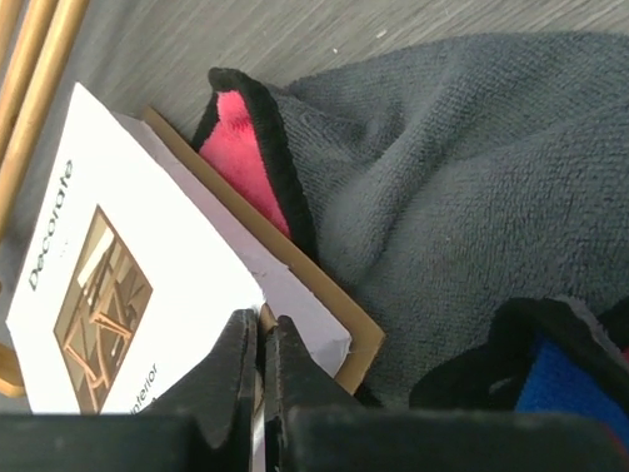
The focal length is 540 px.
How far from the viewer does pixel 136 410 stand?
198 millimetres

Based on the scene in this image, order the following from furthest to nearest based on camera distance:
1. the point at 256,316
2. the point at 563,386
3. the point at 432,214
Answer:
the point at 432,214, the point at 256,316, the point at 563,386

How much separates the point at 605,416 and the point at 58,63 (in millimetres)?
326

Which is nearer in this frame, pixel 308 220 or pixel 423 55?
pixel 423 55

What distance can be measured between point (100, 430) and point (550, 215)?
0.13 meters

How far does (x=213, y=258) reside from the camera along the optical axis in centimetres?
17.3

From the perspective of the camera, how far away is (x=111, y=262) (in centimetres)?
22.6

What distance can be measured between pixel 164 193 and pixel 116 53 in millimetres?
187

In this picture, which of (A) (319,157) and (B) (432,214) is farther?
(A) (319,157)

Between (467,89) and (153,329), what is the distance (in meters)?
0.13

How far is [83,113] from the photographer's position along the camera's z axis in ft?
0.85

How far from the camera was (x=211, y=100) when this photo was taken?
0.25 meters

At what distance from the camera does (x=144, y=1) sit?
1.070 ft

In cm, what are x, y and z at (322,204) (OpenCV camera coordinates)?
(0.2, -1.1, 19.8)

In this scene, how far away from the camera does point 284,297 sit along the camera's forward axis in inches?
6.37

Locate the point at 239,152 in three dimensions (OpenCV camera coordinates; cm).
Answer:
(-3.4, -3.8, 24.4)

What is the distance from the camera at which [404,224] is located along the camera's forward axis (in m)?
0.18

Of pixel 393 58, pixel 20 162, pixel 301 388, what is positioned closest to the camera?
pixel 301 388

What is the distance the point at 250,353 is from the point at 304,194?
0.10 metres

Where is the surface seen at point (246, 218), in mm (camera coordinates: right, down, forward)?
(-27, -7, 212)

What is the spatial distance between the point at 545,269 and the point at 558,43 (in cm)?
6.1

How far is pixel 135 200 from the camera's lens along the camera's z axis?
21.7 centimetres
